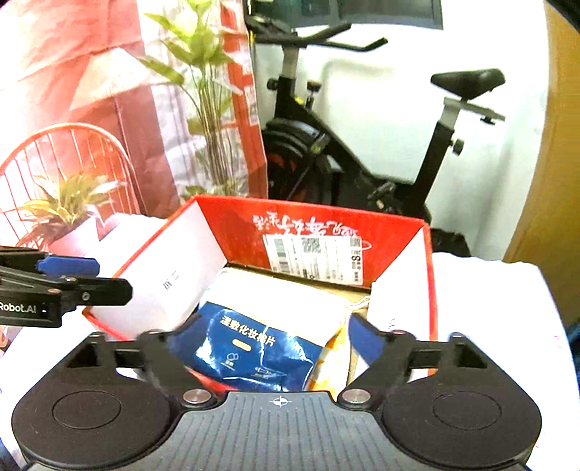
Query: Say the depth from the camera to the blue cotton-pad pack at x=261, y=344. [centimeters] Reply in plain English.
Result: I'd say 25.7 centimetres.
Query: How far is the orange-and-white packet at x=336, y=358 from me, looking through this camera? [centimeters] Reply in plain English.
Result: The orange-and-white packet at x=336, y=358 sits about 26.3 centimetres away.
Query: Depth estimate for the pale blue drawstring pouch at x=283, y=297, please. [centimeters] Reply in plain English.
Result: It's roughly 31.1 centimetres from the lens.
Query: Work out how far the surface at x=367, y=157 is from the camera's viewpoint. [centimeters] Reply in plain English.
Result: Looks like 112.1 centimetres.
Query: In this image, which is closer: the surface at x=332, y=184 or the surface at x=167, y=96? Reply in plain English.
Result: The surface at x=167, y=96 is nearer.
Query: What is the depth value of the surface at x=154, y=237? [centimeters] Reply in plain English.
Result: Around 30.3 centimetres.
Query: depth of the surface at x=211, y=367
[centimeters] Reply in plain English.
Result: 23.5 centimetres or so.
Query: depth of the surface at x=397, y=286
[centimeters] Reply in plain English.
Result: Looks like 26.8 centimetres.
